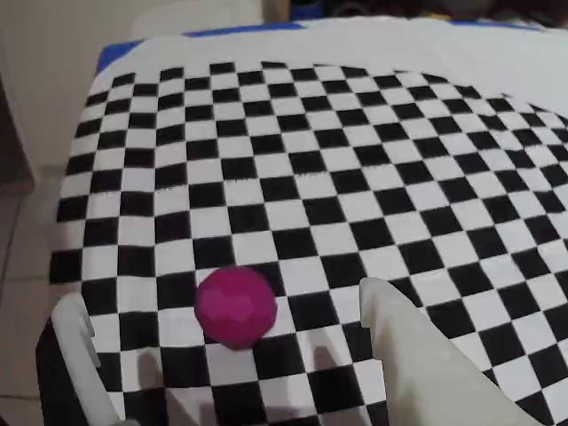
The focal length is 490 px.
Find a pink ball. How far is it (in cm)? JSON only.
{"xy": [235, 305], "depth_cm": 18.4}
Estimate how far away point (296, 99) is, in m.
0.336
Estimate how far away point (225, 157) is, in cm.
28.7
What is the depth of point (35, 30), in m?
0.953
